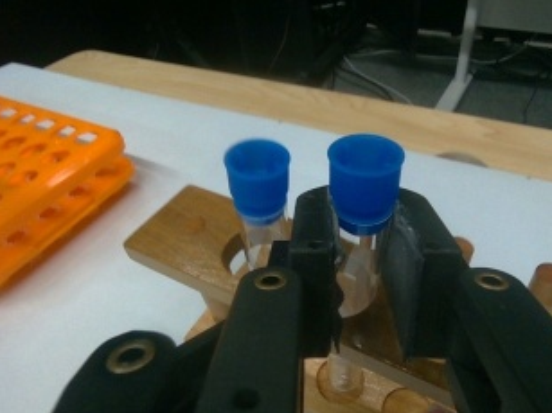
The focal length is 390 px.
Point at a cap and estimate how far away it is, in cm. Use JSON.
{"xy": [365, 157], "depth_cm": 7.1}
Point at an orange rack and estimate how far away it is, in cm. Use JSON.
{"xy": [35, 166], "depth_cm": 23.8}
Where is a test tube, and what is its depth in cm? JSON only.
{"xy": [258, 158], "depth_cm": 9.8}
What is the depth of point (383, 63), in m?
1.82
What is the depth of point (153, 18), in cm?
138.4
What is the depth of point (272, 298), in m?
0.07
